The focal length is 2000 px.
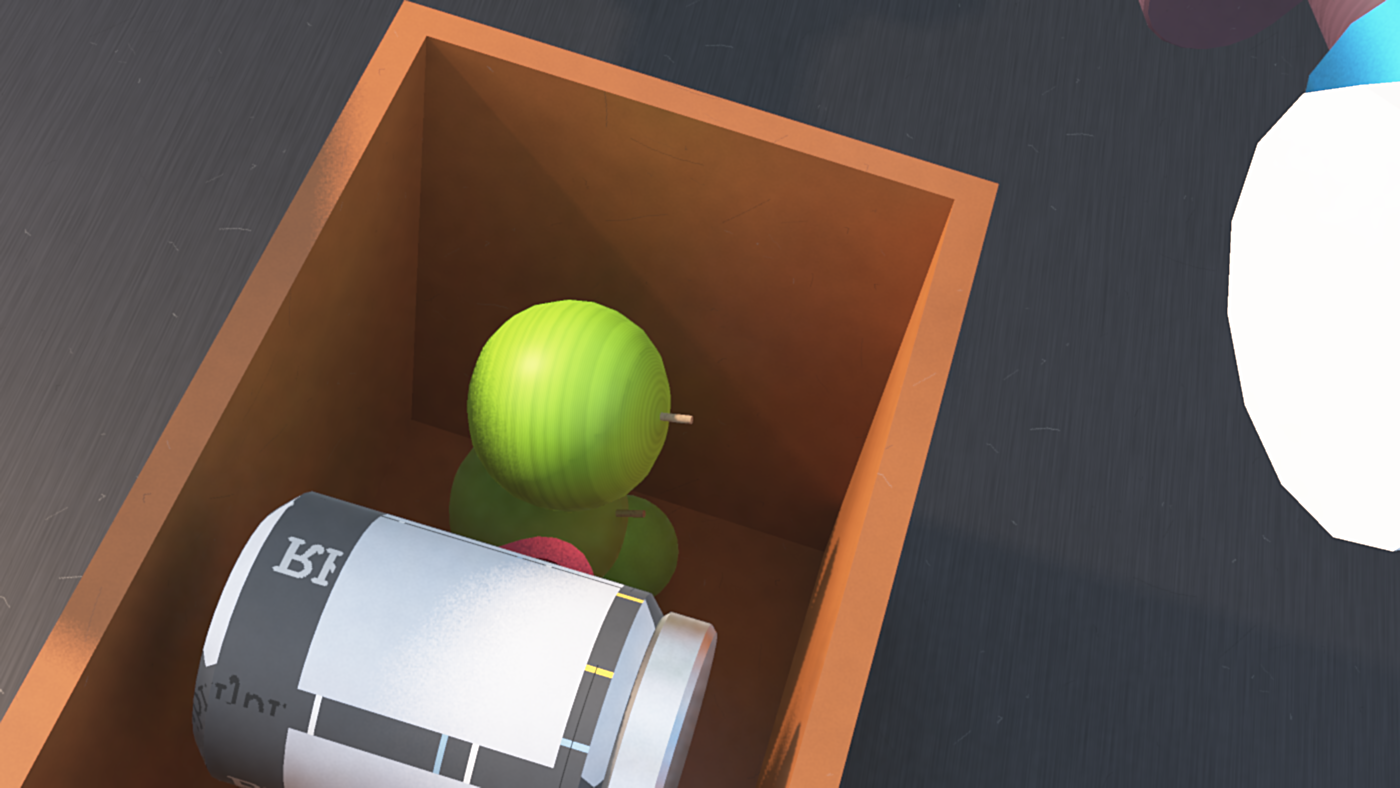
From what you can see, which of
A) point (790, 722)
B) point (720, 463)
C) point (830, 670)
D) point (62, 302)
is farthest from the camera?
point (62, 302)

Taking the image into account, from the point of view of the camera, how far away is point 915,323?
630mm

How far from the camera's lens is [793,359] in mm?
715

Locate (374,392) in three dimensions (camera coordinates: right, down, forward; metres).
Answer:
(-0.119, -0.001, 0.729)

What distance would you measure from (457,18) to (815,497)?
0.242 m

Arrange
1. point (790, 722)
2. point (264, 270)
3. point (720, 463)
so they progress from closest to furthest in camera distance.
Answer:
1. point (264, 270)
2. point (790, 722)
3. point (720, 463)

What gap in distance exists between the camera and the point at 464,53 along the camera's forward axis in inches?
25.22

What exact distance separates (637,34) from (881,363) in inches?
12.64

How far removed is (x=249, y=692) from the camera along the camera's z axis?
1.655 ft

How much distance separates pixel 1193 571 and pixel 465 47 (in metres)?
0.384

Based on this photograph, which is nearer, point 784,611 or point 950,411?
point 784,611

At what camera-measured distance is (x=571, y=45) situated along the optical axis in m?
0.953

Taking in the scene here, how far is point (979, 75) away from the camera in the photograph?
3.216ft

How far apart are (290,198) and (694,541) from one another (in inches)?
9.47

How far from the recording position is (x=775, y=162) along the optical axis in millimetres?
640

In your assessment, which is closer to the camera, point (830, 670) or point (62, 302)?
point (830, 670)

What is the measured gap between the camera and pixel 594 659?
504mm

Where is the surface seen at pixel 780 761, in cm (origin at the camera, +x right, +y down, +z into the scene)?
(2.4, 11.0, 60.1)

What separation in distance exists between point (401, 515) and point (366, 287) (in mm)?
147

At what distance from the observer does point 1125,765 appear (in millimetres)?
772

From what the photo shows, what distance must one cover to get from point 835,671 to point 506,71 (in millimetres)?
232

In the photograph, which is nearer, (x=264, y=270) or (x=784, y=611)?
(x=264, y=270)

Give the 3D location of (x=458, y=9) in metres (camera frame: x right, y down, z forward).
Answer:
(-0.115, -0.184, 0.957)
